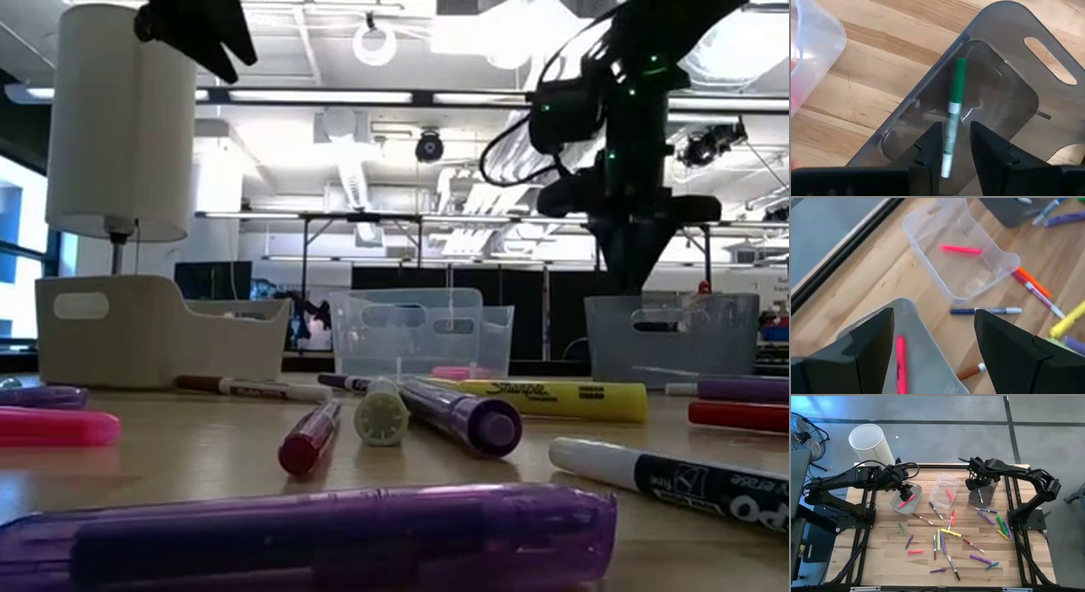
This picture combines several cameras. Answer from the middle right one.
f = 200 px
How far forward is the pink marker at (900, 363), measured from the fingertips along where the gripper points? Estimated 18.2 cm.
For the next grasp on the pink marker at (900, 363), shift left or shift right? Hmm, left.
